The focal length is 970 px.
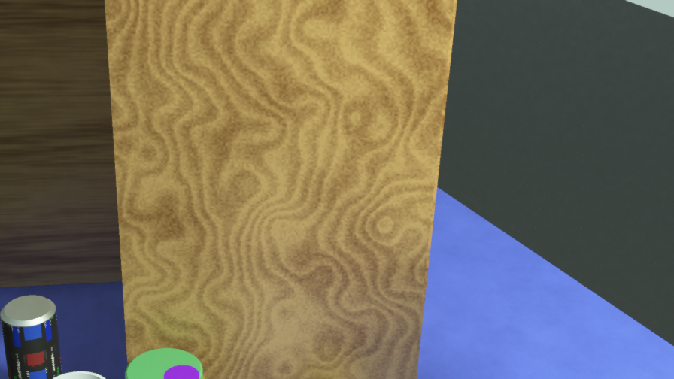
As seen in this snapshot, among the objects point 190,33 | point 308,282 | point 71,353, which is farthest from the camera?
point 71,353

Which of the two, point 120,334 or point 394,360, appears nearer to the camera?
point 394,360

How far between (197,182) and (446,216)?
654 mm

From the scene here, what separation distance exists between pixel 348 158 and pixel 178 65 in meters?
0.169

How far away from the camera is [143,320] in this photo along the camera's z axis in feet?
3.095

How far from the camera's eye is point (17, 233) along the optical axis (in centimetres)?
119.6

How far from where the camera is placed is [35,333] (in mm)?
949

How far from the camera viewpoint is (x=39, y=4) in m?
1.072

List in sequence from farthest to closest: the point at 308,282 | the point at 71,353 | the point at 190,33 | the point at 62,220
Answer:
1. the point at 62,220
2. the point at 71,353
3. the point at 308,282
4. the point at 190,33

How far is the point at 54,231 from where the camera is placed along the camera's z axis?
120.2 cm

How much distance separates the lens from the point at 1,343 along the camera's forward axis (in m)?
1.128

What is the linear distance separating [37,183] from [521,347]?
0.619 meters

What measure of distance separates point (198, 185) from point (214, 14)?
16.1 cm

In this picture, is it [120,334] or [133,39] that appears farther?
[120,334]

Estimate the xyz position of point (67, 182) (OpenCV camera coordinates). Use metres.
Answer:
(-0.328, -0.009, 1.175)

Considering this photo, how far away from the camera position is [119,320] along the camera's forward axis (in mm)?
1179

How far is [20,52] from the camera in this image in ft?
3.586

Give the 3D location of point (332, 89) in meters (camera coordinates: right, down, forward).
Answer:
(-0.004, -0.086, 0.829)

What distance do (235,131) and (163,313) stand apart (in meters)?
0.209

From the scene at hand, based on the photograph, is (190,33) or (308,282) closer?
(190,33)

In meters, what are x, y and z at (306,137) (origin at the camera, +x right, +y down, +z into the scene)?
(-0.027, -0.046, 0.850)

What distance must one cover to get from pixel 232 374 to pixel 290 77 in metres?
0.323

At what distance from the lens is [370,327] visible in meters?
0.941
